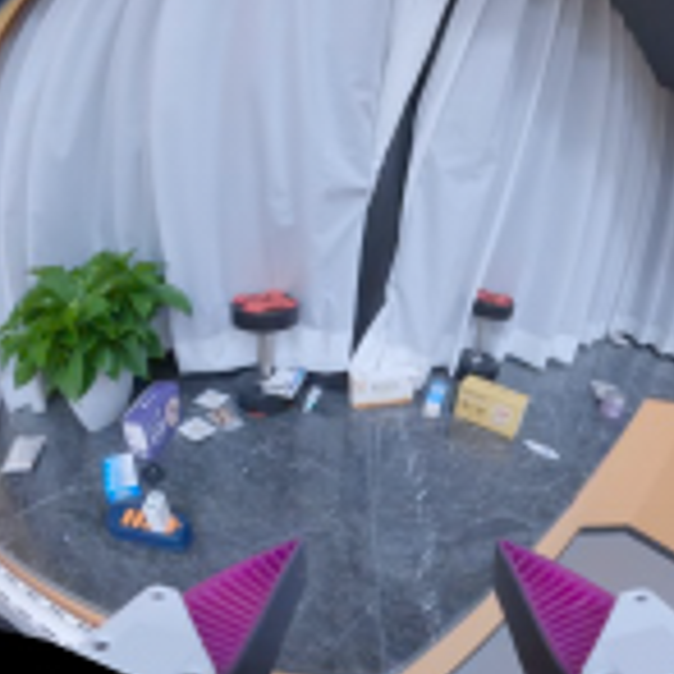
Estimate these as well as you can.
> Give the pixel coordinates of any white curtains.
(350, 112)
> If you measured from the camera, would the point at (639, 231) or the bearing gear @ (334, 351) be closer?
I'd need a view that shows the bearing gear, and this one doesn't.
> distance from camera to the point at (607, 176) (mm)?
Maybe 1053 millimeters.
